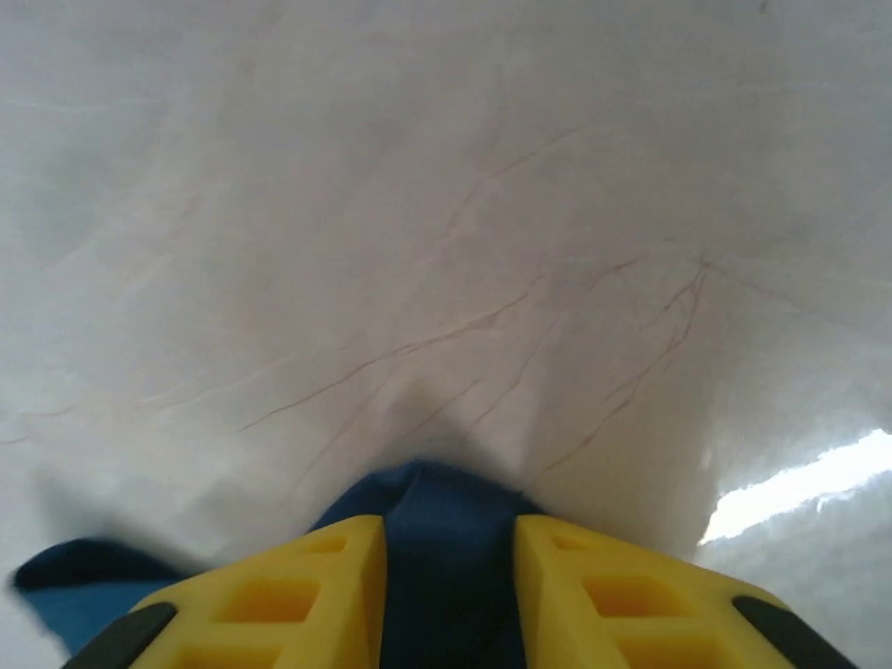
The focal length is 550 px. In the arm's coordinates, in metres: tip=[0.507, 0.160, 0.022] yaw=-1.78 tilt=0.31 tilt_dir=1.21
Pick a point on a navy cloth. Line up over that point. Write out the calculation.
Navy cloth: pixel (446, 559)
Going straight down, the gripper lands at: (448, 542)
Error right in the image: about -0.001 m
Error up in the image: about -0.002 m
Image right, in the arm's axes = (cos(yaw), sin(yaw)) = (cos(-1.78), sin(-1.78)) = (-0.208, -0.978)
Image up, in the arm's axes = (-sin(yaw), cos(yaw)) = (0.978, -0.208)
Move = error right * image right + error up * image up = -0.001 * (-0.208, -0.978) + (-0.002) * (0.978, -0.208) = (-0.002, 0.001) m
Goal = tip + move = (0.507, 0.160) + (-0.002, 0.001) = (0.505, 0.161) m
Length of the move = sqrt((-0.002)^2 + 0.001^2) = 0.002 m
Lined up to begin with (within 0.02 m)? 0.002 < 0.02, so yes
